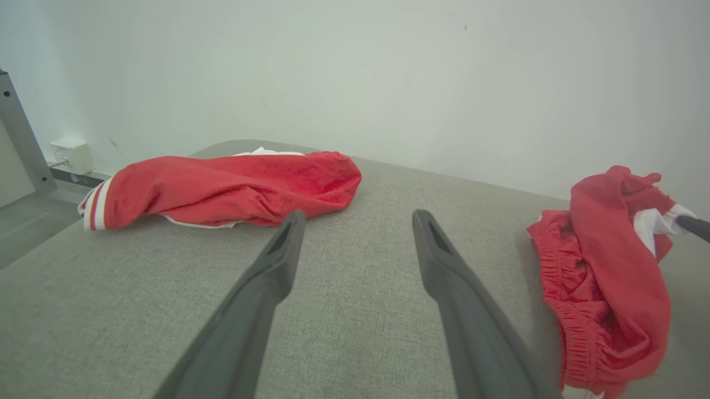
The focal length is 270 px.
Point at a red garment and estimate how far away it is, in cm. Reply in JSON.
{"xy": [218, 192], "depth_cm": 23.3}
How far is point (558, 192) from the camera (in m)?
0.649
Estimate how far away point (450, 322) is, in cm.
7.4
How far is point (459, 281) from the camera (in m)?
0.076
